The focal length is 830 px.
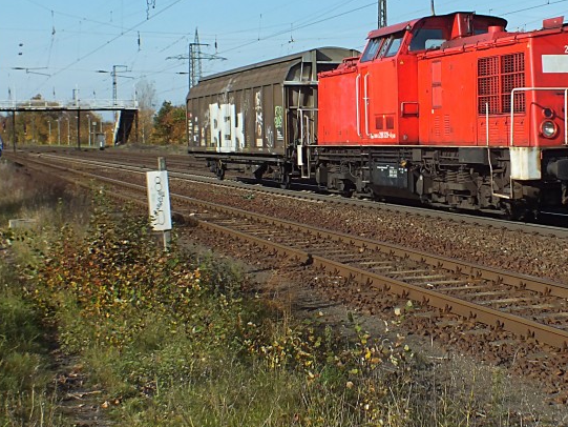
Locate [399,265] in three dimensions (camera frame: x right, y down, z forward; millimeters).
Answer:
(1594, 713, 11371)

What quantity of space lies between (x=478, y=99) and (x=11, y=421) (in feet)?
36.9

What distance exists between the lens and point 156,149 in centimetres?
7033

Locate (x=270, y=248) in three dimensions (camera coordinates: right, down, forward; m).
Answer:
(-0.19, 0.55, 13.50)

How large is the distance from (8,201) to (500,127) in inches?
527

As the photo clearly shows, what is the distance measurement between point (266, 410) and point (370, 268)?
6403mm

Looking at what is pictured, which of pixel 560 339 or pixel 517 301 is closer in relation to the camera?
pixel 560 339

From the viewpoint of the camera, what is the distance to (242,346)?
6.79m

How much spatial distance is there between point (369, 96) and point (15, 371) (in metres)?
12.6

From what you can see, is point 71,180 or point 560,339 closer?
point 560,339

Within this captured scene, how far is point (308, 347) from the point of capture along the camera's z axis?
6741mm

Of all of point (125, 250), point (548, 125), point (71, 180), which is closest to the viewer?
point (125, 250)

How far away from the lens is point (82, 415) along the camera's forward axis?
602cm

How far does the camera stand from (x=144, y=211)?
17.8m

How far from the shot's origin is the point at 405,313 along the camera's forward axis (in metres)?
8.83

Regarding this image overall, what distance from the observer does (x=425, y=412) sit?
530cm

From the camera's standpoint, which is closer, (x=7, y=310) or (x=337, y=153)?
(x=7, y=310)

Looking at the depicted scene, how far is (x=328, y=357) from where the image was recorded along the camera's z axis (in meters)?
6.28

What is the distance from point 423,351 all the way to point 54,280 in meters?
4.48

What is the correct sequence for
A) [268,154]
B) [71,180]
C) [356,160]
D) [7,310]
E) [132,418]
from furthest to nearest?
[71,180] > [268,154] > [356,160] > [7,310] > [132,418]

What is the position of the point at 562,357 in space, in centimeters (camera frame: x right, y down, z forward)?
(233, 121, 679)

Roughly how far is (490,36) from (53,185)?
654 inches

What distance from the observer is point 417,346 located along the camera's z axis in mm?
7586
